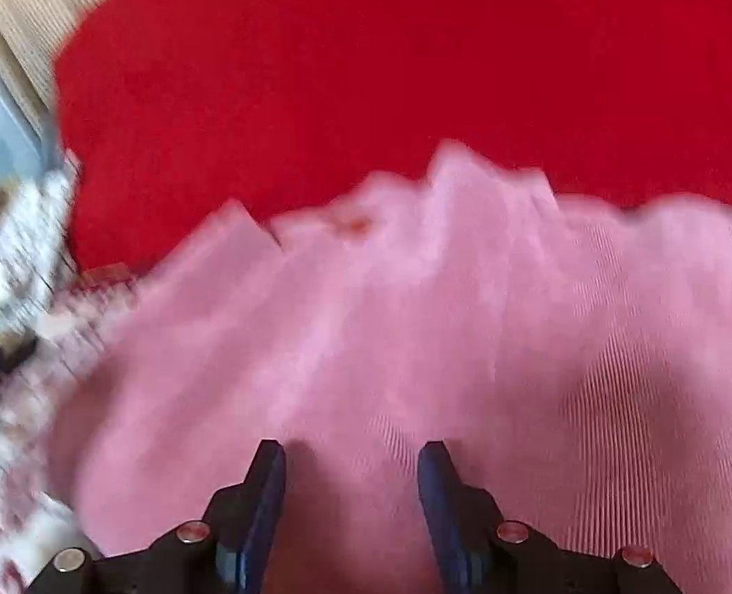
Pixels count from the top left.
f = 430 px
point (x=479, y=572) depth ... 65 millimeters
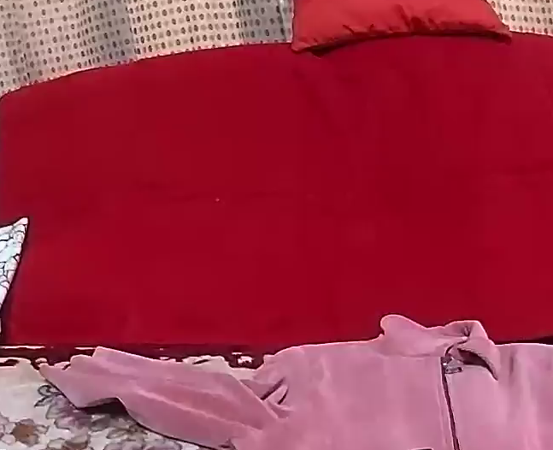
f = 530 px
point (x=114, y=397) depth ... 604 millimeters
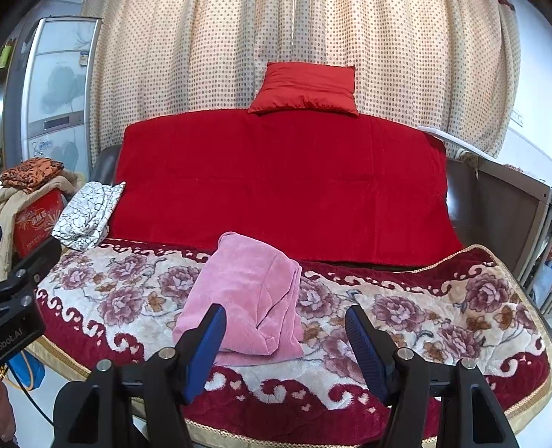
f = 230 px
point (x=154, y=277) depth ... 534 millimeters
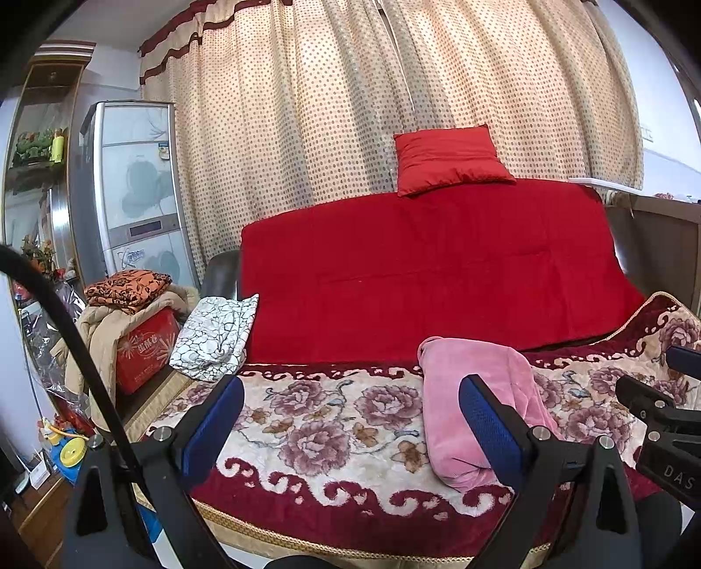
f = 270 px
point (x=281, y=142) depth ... 1032 millimeters
